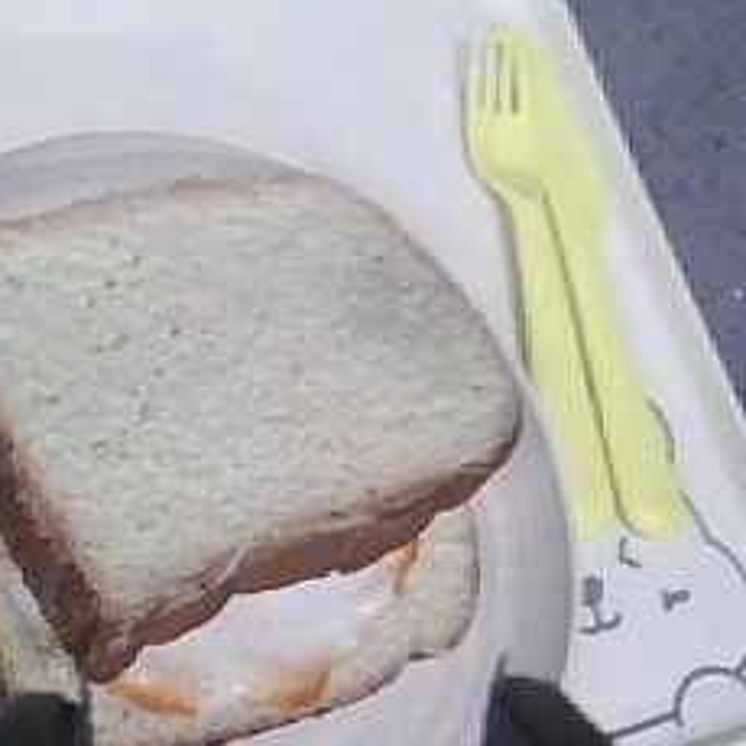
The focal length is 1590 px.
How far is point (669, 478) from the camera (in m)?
0.46
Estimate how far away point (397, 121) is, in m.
0.47
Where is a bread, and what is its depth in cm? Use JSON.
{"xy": [202, 390], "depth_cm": 34.6}
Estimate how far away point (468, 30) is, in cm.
49.1
